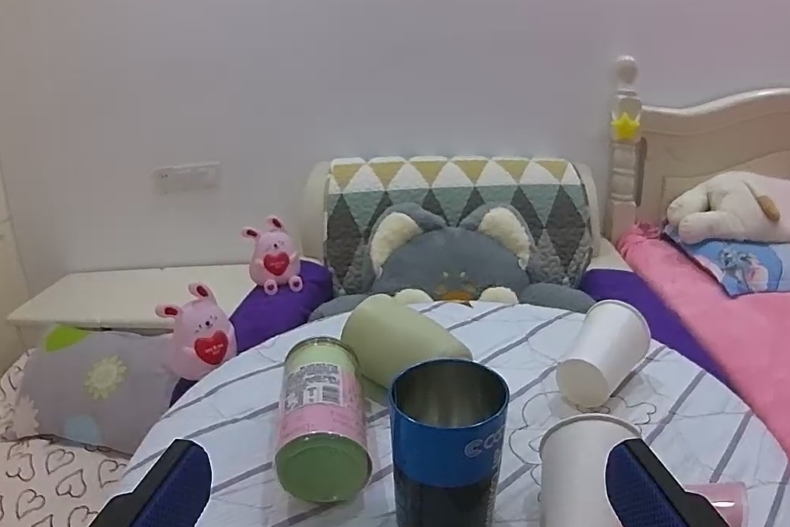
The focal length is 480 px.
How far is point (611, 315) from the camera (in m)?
0.41
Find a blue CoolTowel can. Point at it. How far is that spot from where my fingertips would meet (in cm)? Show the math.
Where the fingertips would meet: pixel (404, 430), depth: about 13.1 cm
Blue CoolTowel can: pixel (447, 405), depth: about 28.5 cm
Forward = object depth - fingertip depth = 28.5 - 13.1 = 15.4 cm
Right of the fingertips: about 2.6 cm
Down from the fingertips: about 2.6 cm
Total distance = sqrt(forward^2 + right^2 + down^2) = sqrt(15.4^2 + 2.6^2 + 2.6^2) = 15.8 cm
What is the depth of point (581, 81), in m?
1.14
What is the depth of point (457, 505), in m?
0.25
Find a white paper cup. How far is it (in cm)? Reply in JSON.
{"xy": [612, 339], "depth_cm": 39.5}
